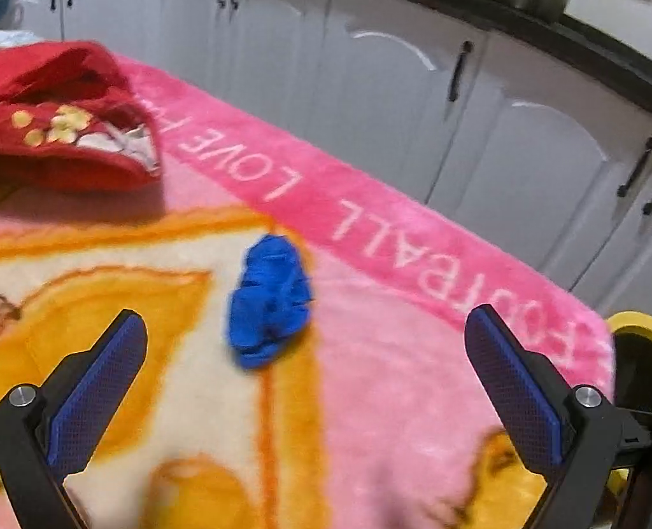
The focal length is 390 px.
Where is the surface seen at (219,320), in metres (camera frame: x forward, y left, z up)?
(0.236, 0.065, -0.036)

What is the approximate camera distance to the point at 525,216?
0.732 meters

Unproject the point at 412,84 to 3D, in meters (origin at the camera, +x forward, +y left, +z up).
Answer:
(0.757, -0.189, 0.376)

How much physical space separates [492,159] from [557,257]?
249 mm

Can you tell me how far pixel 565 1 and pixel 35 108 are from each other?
1.000 m

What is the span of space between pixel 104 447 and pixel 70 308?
0.313ft

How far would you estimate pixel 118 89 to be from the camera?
28.1cm

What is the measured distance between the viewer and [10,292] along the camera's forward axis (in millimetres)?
202

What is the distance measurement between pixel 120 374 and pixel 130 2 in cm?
151.4

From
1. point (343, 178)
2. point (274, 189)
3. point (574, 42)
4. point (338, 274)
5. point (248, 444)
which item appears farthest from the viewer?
point (574, 42)

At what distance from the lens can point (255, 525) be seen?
158 millimetres

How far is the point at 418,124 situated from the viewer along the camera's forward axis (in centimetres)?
79.9

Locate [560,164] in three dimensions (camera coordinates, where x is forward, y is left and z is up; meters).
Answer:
(0.630, -0.448, 0.172)

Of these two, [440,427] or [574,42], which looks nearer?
[440,427]

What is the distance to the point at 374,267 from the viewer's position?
11.63 inches

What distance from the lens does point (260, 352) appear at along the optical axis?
214 millimetres

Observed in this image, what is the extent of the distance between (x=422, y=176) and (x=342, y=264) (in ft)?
2.085

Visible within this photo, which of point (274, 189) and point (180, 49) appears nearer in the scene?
point (274, 189)

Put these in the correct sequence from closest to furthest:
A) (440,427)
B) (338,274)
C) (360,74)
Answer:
(440,427) < (338,274) < (360,74)

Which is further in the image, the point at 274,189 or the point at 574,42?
the point at 574,42

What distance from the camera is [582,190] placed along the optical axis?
2.038 ft

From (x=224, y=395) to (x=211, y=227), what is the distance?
0.135m

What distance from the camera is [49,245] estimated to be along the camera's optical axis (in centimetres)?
23.6
